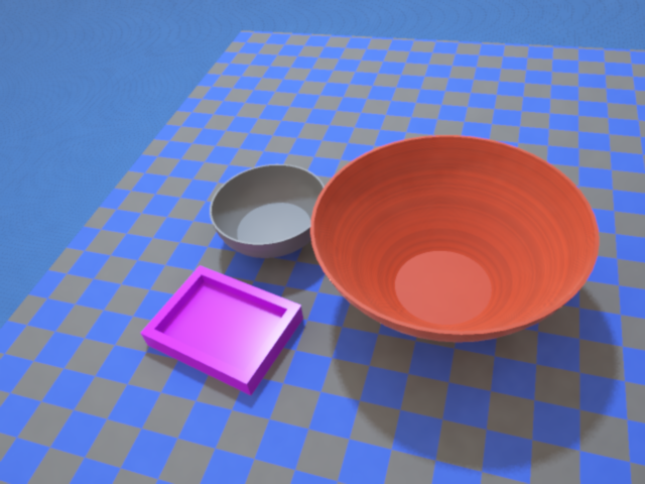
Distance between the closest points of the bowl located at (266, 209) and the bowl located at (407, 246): 2 cm
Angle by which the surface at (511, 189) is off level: 55 degrees
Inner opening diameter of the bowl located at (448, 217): 16 cm
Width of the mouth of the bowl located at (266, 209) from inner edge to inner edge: 8 cm
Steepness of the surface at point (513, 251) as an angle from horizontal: 45 degrees
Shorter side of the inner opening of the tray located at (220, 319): 5 cm
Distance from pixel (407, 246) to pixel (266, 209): 12 cm
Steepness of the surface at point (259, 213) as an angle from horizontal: 1 degree
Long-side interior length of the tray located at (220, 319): 7 cm
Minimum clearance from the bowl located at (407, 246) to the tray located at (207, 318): 4 cm
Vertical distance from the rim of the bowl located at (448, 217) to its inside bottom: 6 cm
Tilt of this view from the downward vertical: 44 degrees
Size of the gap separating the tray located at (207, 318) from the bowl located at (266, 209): 2 cm
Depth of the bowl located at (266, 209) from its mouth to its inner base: 3 cm
